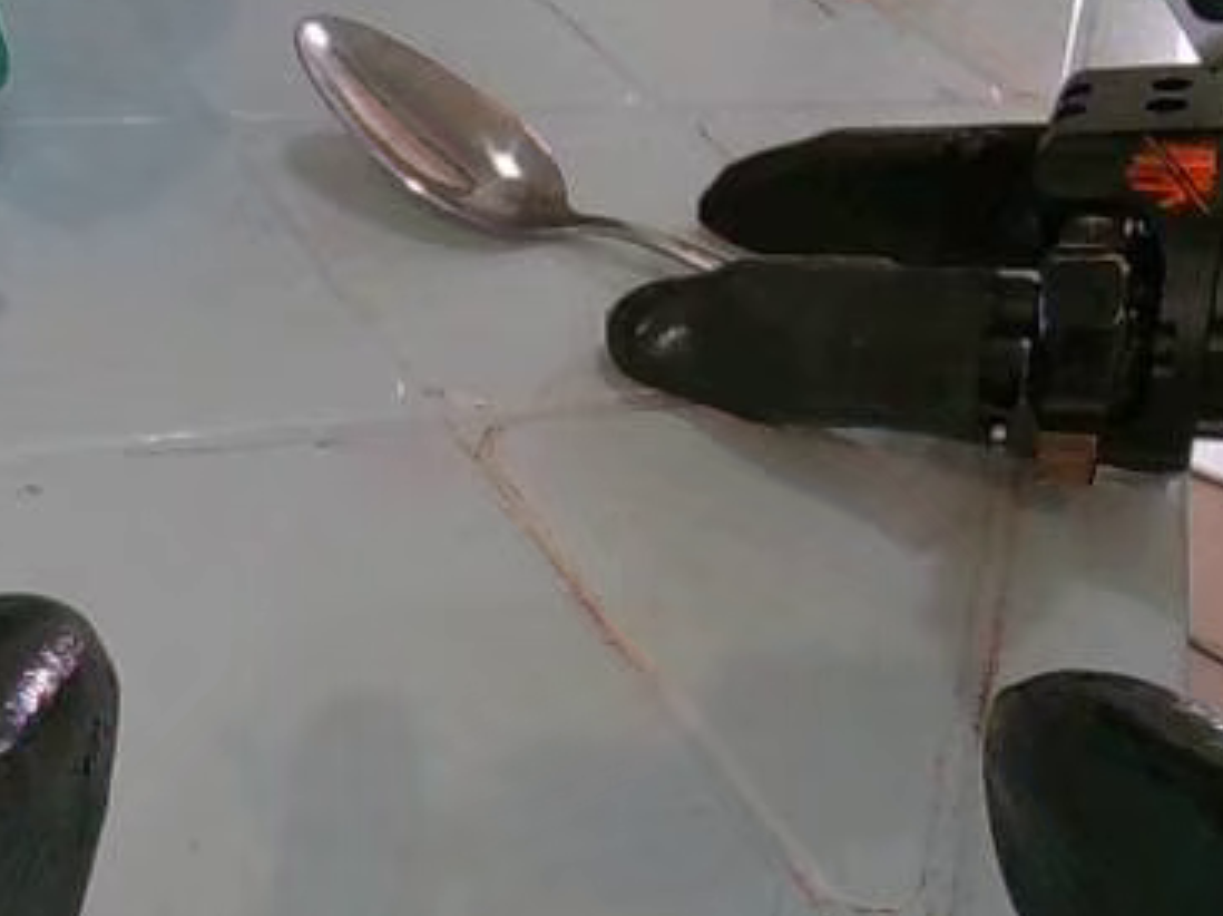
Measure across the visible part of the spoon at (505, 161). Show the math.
Actual span ≈ 2.2 cm
Opposite edges: (469, 220), (527, 127)
Span in the image = √((527 − 469)² + (220 − 127)²) = 110 px
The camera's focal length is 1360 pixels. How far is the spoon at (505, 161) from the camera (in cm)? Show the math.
Distance from the camera = focal length × actual span ÷ span in the image = 1360 × 2.2 ÷ 110 = 27.2 cm
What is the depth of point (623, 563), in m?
0.213
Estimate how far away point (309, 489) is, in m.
0.217
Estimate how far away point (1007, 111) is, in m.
0.354
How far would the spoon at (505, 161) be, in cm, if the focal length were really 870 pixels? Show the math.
Distance from the camera = focal length × actual span ÷ span in the image = 870 × 2.2 ÷ 110 = 17.4 cm
